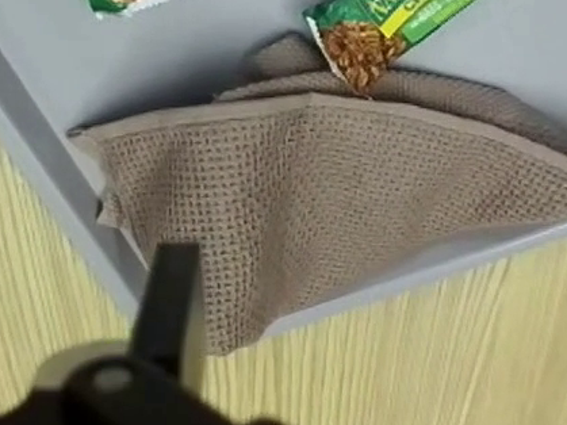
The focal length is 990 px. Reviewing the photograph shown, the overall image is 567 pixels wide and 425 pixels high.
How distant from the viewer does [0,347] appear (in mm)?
578

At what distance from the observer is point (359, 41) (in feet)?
1.451

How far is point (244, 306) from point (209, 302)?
0.057ft

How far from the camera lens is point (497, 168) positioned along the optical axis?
49.7 centimetres

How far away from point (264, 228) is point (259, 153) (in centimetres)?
3.9

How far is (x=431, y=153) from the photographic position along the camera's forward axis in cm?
48.5

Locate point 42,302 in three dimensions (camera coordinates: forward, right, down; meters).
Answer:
(0.559, -0.136, 0.050)

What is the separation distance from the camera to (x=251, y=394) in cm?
63.0

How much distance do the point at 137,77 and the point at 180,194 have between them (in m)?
0.062

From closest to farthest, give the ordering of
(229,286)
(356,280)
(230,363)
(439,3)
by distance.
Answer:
(439,3) → (229,286) → (356,280) → (230,363)

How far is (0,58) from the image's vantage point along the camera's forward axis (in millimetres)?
449

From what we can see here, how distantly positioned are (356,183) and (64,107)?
5.79 inches

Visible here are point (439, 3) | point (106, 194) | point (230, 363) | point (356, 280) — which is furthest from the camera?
point (230, 363)

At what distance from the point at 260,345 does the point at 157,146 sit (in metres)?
0.191

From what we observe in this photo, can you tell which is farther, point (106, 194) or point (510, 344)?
point (510, 344)

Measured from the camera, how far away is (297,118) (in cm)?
45.2

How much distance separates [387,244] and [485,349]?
14.1cm

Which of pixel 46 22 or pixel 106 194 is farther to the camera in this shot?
pixel 106 194

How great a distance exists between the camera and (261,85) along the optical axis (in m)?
0.438

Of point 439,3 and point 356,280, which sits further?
point 356,280

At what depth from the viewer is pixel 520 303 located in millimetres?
603

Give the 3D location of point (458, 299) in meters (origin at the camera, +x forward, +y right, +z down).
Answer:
(0.596, 0.105, 0.052)

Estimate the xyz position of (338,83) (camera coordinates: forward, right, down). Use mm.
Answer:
(456, 26, -60)
